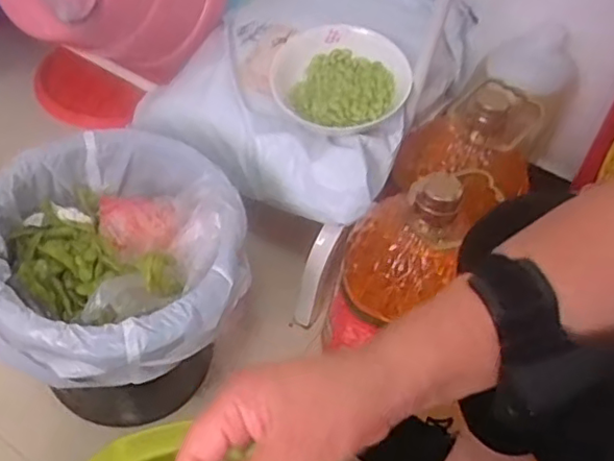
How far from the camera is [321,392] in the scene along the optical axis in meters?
0.315

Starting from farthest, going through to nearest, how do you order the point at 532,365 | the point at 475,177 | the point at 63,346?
1. the point at 475,177
2. the point at 63,346
3. the point at 532,365

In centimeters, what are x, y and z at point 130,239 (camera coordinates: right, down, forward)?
(-19.5, 1.0, 70.1)

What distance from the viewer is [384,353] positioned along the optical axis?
1.069 ft

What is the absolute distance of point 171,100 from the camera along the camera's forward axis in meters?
0.928

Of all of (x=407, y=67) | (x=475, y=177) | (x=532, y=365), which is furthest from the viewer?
(x=407, y=67)

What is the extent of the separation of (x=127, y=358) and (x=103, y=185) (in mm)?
283

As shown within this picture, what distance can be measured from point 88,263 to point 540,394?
50.4cm

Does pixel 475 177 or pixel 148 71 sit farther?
pixel 148 71

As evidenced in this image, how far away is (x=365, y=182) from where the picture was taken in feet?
2.627

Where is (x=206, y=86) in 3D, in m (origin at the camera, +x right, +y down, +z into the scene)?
(-0.141, -0.203, 0.898)

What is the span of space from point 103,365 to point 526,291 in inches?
15.27

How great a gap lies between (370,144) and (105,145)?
32.9 cm

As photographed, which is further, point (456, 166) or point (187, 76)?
point (187, 76)

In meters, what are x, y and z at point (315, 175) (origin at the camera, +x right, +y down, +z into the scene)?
(0.009, -0.069, 0.812)

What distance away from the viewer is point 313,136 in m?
0.830

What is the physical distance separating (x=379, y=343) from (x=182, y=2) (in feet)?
2.672

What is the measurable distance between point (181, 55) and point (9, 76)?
530mm

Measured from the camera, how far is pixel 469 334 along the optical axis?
0.342 meters

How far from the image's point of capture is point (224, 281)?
0.634 metres

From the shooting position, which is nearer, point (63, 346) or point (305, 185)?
point (63, 346)

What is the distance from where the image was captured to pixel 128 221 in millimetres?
695

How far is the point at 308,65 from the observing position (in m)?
0.916
